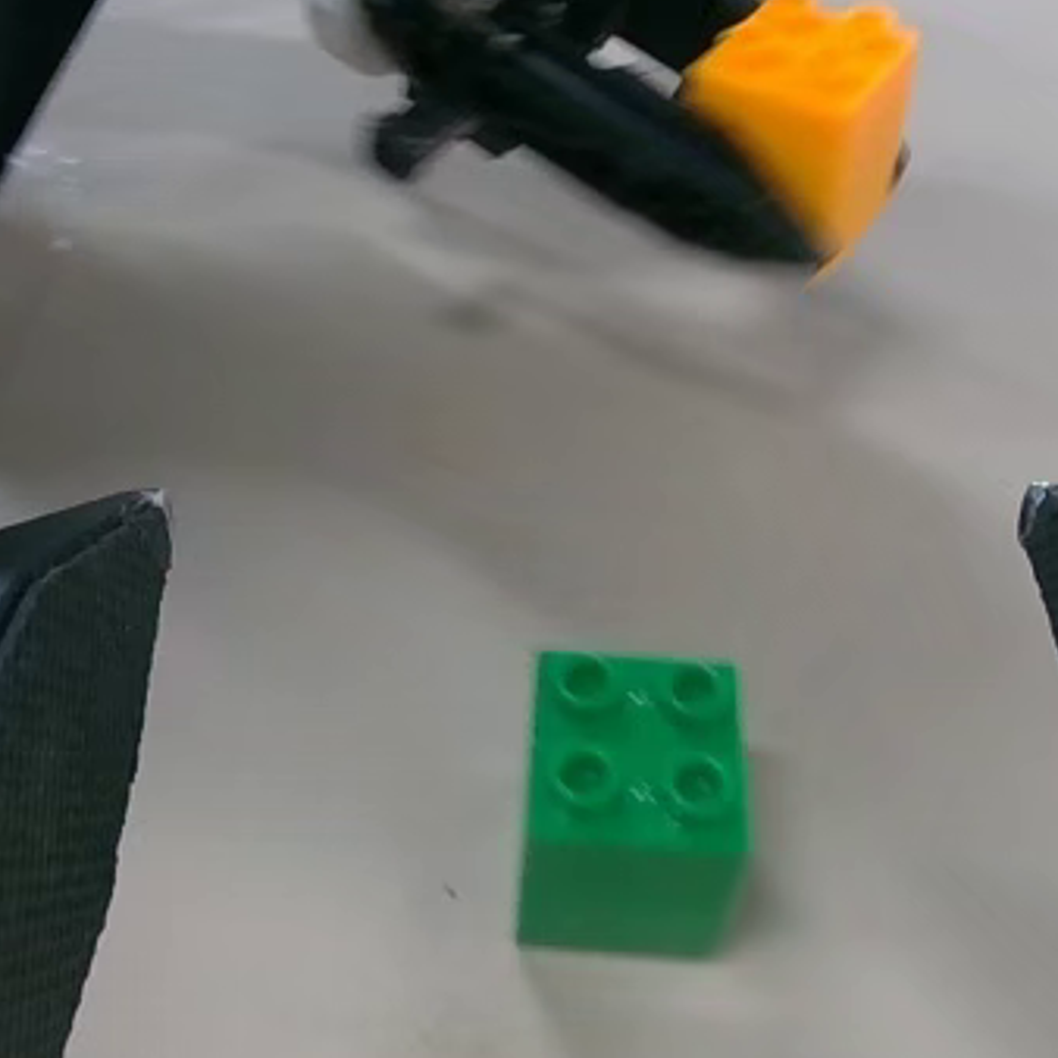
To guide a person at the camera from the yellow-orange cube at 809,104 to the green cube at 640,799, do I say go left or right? left
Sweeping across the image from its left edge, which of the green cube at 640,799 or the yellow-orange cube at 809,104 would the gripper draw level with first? the green cube
